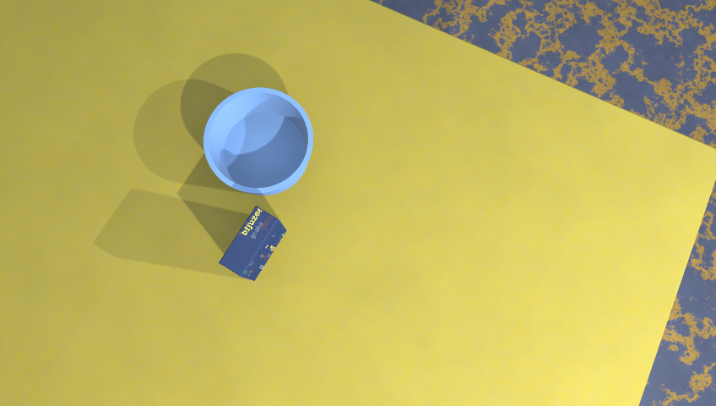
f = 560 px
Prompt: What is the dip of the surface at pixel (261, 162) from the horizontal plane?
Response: 0°

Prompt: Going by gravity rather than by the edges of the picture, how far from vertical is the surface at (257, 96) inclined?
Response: 9°

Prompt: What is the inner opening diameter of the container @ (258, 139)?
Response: 8.8 centimetres

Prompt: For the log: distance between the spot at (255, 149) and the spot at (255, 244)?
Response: 11.8 centimetres

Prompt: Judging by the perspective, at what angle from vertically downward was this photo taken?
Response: 11°

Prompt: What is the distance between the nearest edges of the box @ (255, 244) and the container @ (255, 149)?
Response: 1.6 centimetres

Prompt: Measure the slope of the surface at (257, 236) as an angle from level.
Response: 0°

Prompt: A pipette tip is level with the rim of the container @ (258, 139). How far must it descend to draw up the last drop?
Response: 3.7 centimetres

